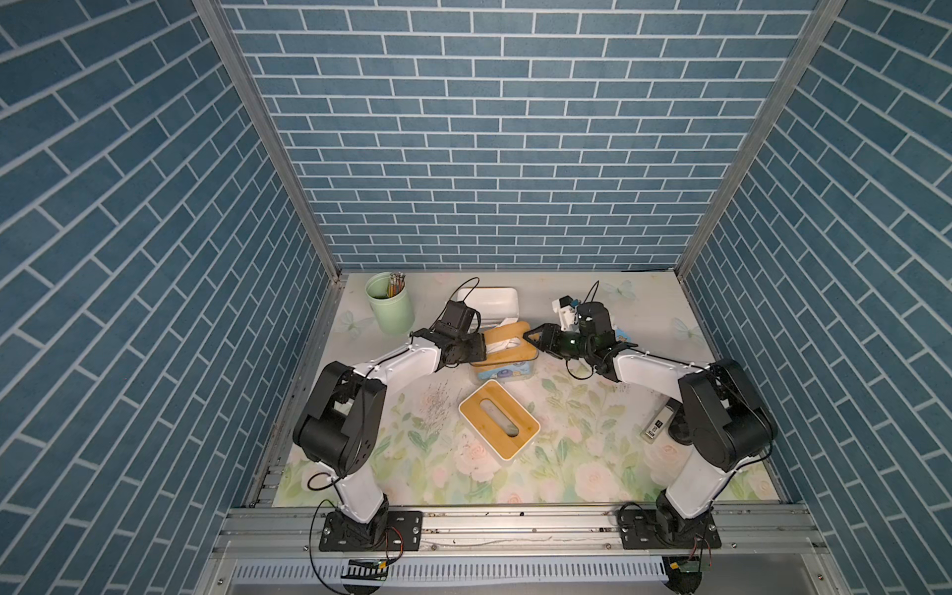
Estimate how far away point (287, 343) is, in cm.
99.7
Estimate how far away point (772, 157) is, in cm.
87.3
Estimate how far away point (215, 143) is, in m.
0.74
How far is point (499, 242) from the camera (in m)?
1.17
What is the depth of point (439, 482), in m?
0.81
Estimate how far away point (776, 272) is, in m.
0.86
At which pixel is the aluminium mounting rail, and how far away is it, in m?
(244, 534), 0.760 m
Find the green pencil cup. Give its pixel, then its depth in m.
(394, 314), 1.019 m
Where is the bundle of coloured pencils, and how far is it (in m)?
(396, 280), 0.958 m
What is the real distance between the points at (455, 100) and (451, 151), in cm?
12.5
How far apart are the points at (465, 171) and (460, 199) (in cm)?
8.9
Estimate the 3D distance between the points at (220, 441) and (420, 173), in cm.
77.0
